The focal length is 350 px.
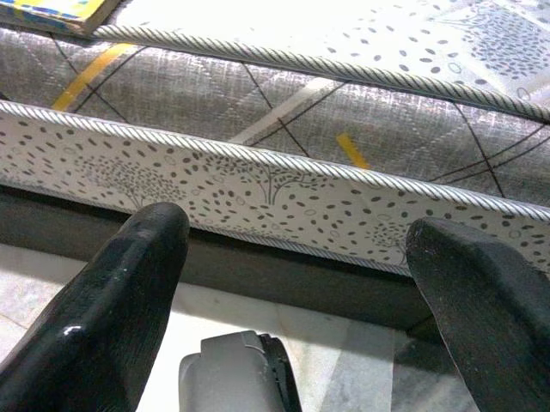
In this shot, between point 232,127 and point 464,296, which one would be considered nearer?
point 464,296

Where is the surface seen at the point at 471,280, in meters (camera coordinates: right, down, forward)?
(0.040, 0.015, 0.071)

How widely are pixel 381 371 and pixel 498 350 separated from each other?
19.97 inches

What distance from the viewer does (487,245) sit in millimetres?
74

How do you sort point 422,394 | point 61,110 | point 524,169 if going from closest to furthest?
point 524,169
point 61,110
point 422,394

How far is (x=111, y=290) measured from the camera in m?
0.060

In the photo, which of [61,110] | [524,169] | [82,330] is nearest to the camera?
[82,330]

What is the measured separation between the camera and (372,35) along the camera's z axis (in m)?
0.266

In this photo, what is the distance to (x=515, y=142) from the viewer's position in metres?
0.234

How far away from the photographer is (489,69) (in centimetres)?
25.2

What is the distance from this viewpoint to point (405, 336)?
0.537 metres

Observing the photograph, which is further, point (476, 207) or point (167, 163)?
point (167, 163)

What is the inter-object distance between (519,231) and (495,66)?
0.123m

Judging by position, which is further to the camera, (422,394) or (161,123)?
(422,394)

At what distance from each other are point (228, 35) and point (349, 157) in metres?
0.128

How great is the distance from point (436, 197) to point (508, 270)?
7.68 inches

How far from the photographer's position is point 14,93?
0.936 feet

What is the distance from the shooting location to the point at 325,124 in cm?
24.6

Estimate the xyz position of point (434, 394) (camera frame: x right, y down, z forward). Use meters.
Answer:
(0.226, 0.270, 0.502)

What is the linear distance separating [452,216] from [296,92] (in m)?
0.147

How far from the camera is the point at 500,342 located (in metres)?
0.063

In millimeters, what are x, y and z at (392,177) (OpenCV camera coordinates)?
(84, -22, 256)

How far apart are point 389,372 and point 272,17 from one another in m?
0.488
